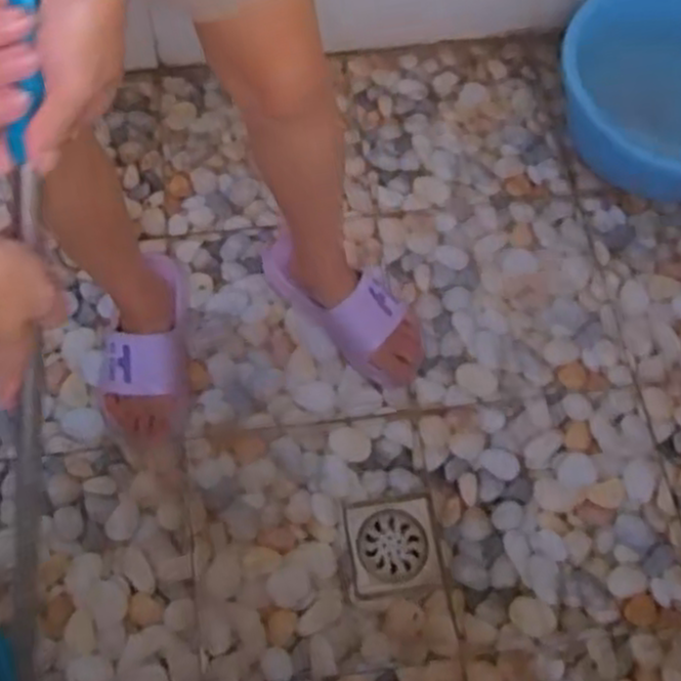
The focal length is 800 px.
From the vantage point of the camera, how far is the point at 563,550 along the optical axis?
39.84 inches

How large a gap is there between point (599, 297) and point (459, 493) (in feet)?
1.186

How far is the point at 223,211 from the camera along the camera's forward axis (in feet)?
3.948

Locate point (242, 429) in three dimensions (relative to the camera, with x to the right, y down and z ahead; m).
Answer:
(-0.130, 0.117, 1.053)

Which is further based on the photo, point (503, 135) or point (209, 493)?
point (503, 135)

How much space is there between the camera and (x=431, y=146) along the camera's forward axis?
126.3 cm

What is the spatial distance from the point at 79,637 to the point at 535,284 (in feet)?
2.496

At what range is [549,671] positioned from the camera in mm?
949

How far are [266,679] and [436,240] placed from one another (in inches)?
25.25

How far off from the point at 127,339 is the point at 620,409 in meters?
0.655

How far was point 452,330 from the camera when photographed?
1129 mm

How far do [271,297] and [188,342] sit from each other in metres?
0.134

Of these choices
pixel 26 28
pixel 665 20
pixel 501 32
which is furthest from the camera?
pixel 501 32

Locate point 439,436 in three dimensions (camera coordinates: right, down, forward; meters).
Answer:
(0.129, 0.126, 1.062)

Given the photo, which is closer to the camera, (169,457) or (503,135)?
(169,457)

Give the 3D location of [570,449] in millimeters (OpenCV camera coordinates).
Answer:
(298, 141, 1061)

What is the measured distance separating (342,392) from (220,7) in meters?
0.575

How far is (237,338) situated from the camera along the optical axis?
1.111 meters

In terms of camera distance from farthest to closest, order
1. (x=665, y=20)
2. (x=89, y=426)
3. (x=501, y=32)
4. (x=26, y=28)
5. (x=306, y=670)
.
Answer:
1. (x=501, y=32)
2. (x=665, y=20)
3. (x=89, y=426)
4. (x=306, y=670)
5. (x=26, y=28)

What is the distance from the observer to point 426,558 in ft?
3.277

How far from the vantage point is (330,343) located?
1104 mm

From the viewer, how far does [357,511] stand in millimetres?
1020

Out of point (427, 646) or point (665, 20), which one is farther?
point (665, 20)
